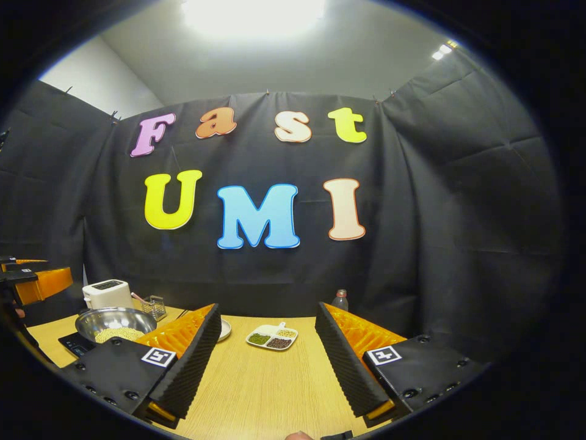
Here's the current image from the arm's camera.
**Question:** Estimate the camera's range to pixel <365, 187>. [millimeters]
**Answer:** 887 mm

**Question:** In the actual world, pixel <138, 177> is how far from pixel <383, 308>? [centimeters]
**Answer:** 147.7 cm

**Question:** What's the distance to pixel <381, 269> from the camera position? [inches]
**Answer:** 32.1 in

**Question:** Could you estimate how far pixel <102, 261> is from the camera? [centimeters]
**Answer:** 67.6 cm

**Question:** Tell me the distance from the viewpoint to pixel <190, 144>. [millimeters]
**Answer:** 864 mm

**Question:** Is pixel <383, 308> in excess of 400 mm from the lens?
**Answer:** yep

